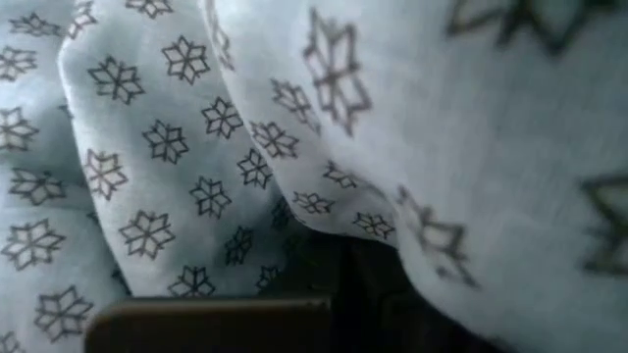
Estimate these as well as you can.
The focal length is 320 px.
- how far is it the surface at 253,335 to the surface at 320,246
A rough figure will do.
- About 5 cm
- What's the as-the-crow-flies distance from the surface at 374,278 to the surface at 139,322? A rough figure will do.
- About 5 cm
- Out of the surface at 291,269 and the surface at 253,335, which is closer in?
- The surface at 253,335
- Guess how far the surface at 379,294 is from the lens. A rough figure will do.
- About 6 cm
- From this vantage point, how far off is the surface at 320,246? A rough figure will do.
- About 8 cm
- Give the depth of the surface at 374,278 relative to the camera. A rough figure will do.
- About 7 cm
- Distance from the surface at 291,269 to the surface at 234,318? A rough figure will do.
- About 3 cm
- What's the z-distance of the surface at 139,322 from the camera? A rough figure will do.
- About 3 cm
